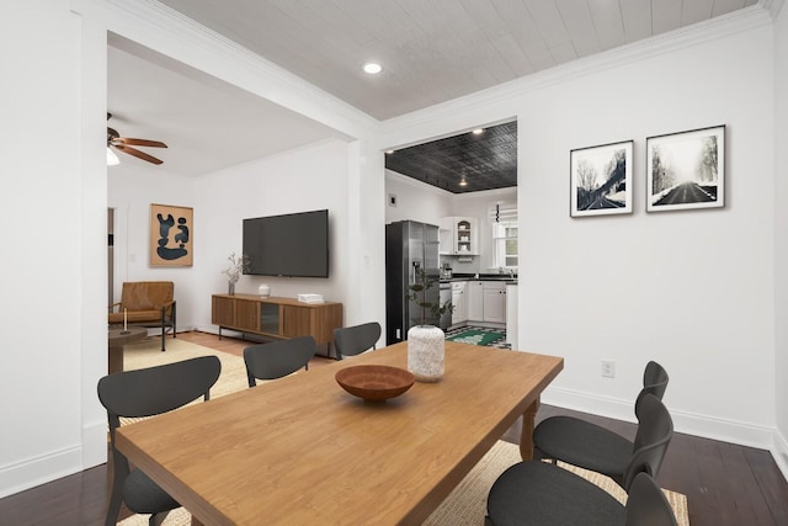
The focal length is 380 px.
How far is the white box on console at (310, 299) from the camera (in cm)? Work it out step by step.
Edges: (297, 298), (323, 298)
Actual size ~ 33.1 cm
Size in pixels = 323 - 297 = 26 px
Depth = focal length * actual size / size in pixels = 380 * 33.1 / 26 = 483.8 cm
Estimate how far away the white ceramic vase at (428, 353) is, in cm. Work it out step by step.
Edges: (426, 325), (426, 381)
Actual size ~ 21.9 cm
Size in pixels = 381 - 325 = 56 px
Depth = focal length * actual size / size in pixels = 380 * 21.9 / 56 = 148.6 cm
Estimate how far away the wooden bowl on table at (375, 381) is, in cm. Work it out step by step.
Edges: (335, 381), (415, 381)
Actual size ~ 29.1 cm
Size in pixels = 415 - 335 = 80 px
Depth = focal length * actual size / size in pixels = 380 * 29.1 / 80 = 138.2 cm
